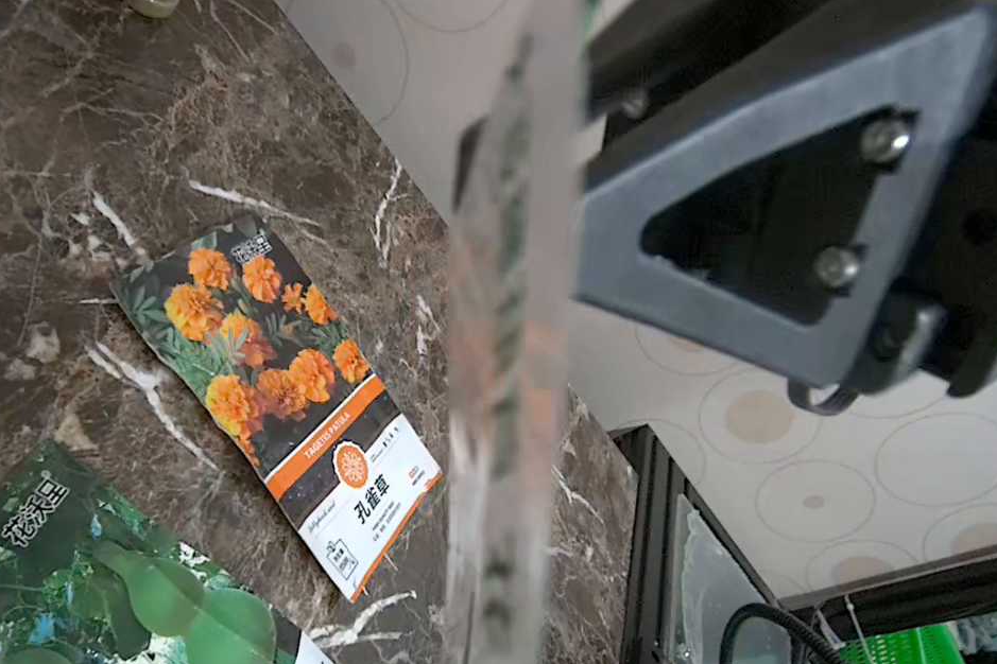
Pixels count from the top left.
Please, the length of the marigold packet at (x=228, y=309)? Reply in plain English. At its longest, the marigold packet at (x=228, y=309) measures roughly 0.17 m.
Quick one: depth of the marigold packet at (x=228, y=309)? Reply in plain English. As far as I can tell, the marigold packet at (x=228, y=309) is 0.35 m from the camera.
